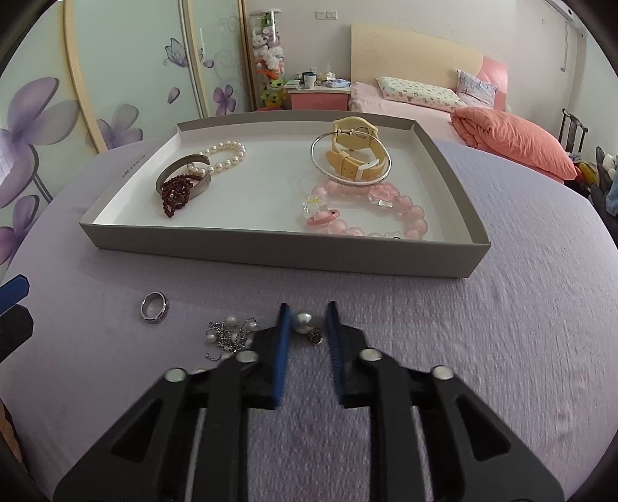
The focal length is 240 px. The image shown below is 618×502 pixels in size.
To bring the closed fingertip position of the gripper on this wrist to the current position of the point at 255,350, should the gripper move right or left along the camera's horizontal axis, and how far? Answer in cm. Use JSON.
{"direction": "left", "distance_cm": 2.2}

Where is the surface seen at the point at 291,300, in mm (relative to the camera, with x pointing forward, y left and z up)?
(136, 10, -29)

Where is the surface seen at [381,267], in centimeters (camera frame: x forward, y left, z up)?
(13.6, -4.3, -1.0)

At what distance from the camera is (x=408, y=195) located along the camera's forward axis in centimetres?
19.3

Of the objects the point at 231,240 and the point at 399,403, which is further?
the point at 231,240

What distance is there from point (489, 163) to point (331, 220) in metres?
0.281

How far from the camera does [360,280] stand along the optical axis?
0.143 metres

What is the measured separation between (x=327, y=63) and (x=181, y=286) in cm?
213.9

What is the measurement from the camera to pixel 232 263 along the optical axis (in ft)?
0.503

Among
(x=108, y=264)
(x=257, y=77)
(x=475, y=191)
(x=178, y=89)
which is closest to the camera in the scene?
(x=108, y=264)

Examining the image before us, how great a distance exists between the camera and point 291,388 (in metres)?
0.104

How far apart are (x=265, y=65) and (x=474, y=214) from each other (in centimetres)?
202.6

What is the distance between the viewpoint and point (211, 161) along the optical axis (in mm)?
244

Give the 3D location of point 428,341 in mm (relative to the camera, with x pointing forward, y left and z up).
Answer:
(115, -68, -51)

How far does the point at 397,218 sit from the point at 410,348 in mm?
97

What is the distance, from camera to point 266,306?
134 mm

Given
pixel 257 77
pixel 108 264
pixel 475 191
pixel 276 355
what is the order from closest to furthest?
pixel 276 355 → pixel 108 264 → pixel 475 191 → pixel 257 77

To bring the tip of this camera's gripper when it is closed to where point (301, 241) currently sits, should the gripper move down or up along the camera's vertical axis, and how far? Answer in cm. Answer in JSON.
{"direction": "up", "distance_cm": 4.1}

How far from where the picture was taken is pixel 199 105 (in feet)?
3.800

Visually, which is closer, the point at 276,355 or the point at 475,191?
the point at 276,355

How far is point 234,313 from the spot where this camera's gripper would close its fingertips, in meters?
0.044

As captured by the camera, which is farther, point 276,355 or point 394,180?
point 394,180

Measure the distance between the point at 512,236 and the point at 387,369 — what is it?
0.650 ft

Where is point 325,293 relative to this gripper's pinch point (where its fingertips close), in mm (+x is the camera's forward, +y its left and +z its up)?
(9, -9, 11)

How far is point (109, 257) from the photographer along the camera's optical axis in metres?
0.161

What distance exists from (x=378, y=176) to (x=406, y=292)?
10.4cm

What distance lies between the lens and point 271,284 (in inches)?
5.64
